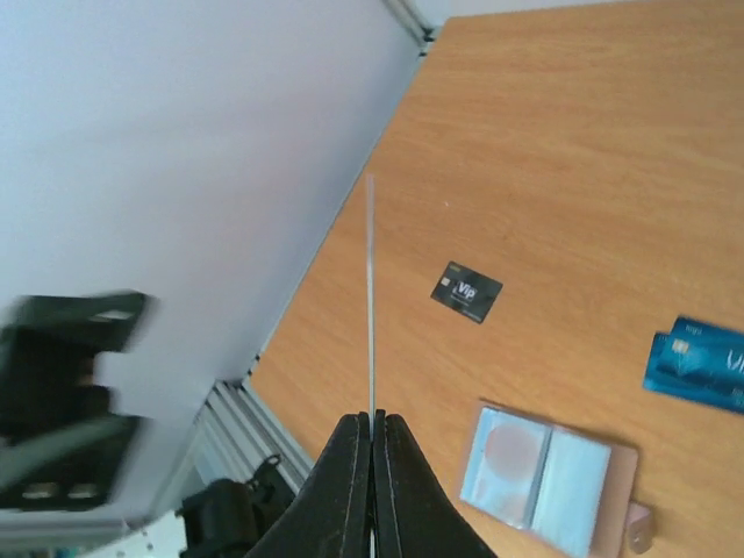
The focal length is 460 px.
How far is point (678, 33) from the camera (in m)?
0.490
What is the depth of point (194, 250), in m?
0.704
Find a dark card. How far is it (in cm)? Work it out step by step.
Pixel: (463, 290)
Opposite edges: (455, 310), (476, 272)
Apparent span = √((476 - 455)² + (310 - 272)²) = 43 px
Real span ≈ 5.2 cm
Distance = focal length × real span / apparent span = 460 × 5.2 / 43 = 55.6 cm
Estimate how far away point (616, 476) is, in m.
0.379
